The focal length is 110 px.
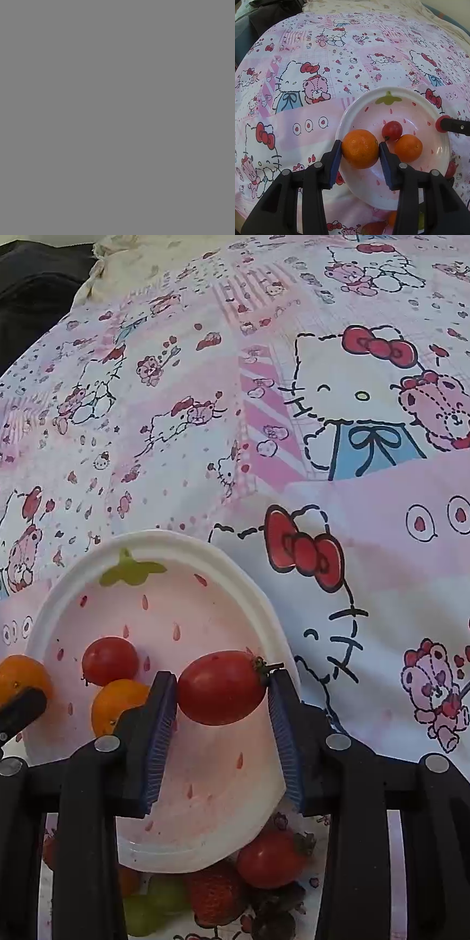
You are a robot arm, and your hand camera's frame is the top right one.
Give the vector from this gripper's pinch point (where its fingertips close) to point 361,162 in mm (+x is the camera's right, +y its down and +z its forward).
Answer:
(-1, 9, -32)

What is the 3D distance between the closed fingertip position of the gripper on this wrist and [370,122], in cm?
5.5

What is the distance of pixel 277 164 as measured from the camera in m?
0.132

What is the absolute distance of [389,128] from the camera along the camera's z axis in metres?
0.151

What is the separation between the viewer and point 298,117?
0.157m

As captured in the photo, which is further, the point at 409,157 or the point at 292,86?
the point at 292,86

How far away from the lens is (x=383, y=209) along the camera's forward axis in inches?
4.08

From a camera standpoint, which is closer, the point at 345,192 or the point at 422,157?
the point at 345,192

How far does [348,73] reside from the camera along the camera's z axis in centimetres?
20.1

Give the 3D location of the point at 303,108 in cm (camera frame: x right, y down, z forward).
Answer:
(-7.7, -1.3, 16.1)

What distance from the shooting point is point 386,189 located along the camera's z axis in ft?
0.437

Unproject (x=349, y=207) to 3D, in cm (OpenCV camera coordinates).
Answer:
(-0.7, 12.1, 11.4)

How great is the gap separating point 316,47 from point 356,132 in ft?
0.796

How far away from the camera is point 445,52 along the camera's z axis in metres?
0.288

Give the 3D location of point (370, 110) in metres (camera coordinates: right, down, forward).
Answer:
(0.029, -0.011, 0.177)

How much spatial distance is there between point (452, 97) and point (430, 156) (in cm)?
16.7

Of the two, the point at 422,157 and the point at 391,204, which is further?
the point at 422,157

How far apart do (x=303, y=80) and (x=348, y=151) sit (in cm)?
15.5

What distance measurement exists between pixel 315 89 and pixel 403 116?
0.159m

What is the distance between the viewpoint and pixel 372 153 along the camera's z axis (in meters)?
0.099

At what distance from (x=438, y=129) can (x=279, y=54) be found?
372mm

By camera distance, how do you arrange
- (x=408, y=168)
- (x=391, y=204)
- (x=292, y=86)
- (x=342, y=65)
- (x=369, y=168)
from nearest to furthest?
(x=408, y=168)
(x=391, y=204)
(x=369, y=168)
(x=292, y=86)
(x=342, y=65)

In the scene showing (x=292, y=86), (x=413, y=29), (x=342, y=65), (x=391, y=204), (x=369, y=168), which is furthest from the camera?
(x=413, y=29)

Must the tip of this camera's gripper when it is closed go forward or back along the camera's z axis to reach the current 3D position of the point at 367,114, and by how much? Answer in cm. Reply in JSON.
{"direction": "forward", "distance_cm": 4.3}

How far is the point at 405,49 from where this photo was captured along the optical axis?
0.255 meters

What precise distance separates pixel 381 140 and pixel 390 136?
22mm

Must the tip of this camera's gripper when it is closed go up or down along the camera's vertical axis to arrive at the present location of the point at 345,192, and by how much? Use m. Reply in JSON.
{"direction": "down", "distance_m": 0.067}
